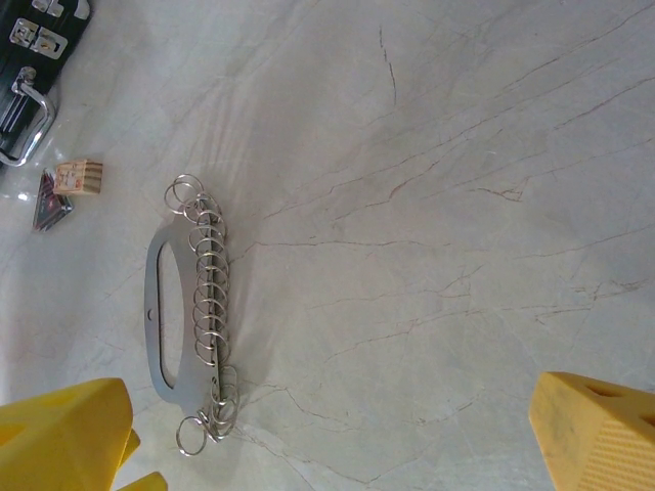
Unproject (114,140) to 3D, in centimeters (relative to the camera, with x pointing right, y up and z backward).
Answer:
(-18.3, 9.3, -35.0)

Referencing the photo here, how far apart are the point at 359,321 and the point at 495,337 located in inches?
2.52

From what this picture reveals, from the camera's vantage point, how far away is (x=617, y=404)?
7.3 cm

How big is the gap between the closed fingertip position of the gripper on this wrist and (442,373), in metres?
0.100

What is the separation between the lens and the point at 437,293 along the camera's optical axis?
180 millimetres

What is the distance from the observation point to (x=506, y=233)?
0.166 m

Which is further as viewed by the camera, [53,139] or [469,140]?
[53,139]

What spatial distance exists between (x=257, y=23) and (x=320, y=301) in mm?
185

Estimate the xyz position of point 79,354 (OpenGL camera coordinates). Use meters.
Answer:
(-0.217, -0.096, -0.355)

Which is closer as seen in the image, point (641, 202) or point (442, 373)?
point (641, 202)

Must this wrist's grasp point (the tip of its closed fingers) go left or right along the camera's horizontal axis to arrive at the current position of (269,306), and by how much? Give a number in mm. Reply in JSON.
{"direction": "left", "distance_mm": 32}

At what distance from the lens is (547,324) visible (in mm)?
155

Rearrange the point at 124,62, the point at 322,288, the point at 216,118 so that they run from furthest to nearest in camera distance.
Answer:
the point at 124,62 > the point at 216,118 > the point at 322,288

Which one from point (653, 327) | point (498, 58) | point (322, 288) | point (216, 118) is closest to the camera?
point (653, 327)

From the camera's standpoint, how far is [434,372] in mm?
178

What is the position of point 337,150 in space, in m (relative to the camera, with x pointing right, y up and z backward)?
(0.008, 0.052, -0.217)

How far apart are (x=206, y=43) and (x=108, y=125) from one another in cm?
13.2

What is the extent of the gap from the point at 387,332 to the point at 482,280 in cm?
5.1

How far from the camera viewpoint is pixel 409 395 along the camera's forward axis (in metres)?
0.183

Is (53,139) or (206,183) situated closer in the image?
(206,183)

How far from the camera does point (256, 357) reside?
237mm

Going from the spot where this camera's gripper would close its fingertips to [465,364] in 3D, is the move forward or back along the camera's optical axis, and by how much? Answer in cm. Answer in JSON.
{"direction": "forward", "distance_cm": 7.8}

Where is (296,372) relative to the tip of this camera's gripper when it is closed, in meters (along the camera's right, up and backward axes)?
(-0.016, -0.034, -0.128)

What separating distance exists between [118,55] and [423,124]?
30.8 cm

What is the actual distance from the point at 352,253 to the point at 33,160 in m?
0.428

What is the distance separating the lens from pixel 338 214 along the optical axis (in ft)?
0.701

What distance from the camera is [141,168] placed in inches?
12.65
